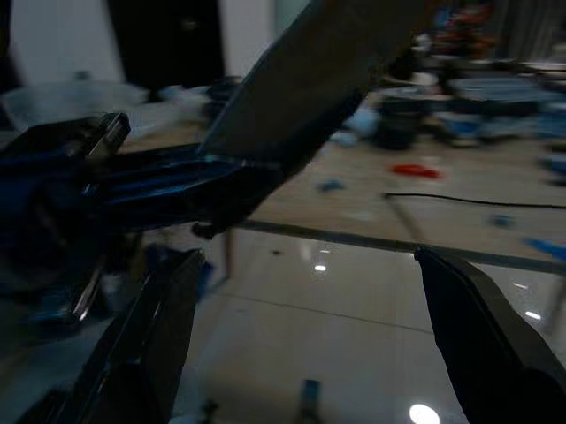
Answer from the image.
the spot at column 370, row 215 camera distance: 40 cm
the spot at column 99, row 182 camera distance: 14 cm
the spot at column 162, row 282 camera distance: 8 cm
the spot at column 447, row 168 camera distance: 50 cm
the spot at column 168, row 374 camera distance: 8 cm
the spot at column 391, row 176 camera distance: 49 cm
